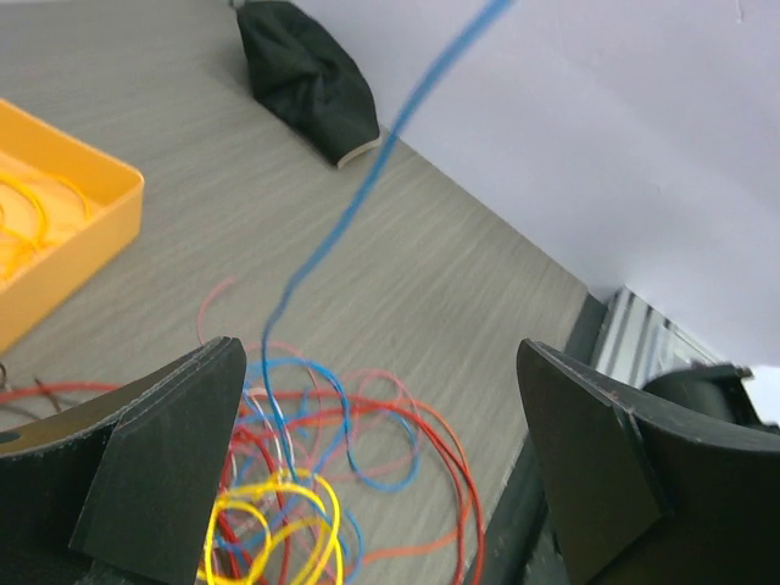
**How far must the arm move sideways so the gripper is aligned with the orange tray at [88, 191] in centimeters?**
Left by 24.2 cm

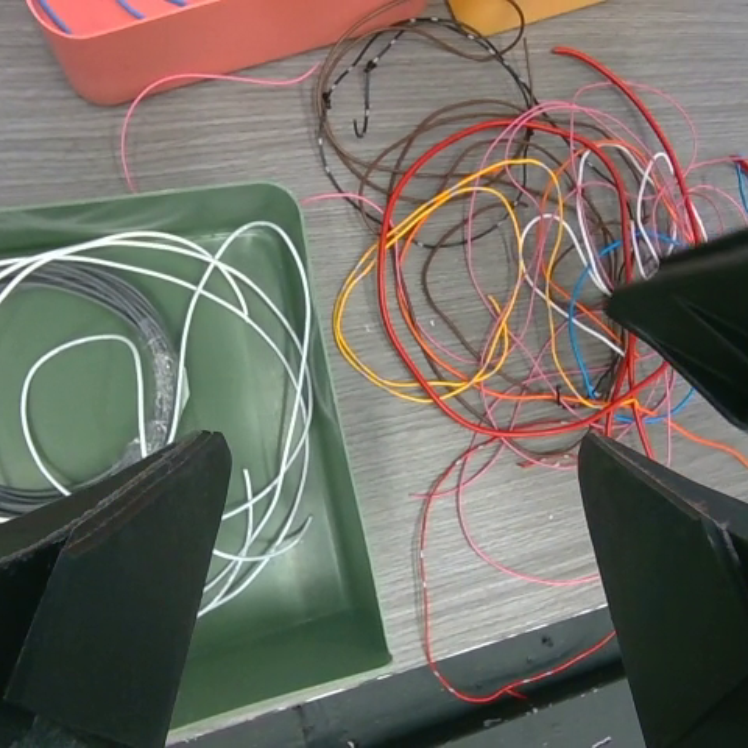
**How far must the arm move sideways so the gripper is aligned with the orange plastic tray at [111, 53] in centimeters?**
Left by 11.3 cm

